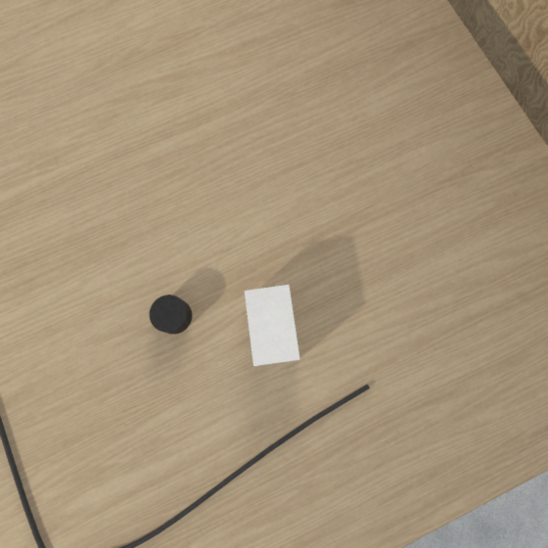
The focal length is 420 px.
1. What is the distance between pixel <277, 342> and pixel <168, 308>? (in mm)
~111 millimetres
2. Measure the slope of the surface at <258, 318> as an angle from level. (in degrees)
~0 deg
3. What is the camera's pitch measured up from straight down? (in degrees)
~12 deg
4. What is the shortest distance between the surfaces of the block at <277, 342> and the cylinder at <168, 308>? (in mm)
~58 millimetres
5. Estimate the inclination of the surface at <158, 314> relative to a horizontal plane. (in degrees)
~0 deg
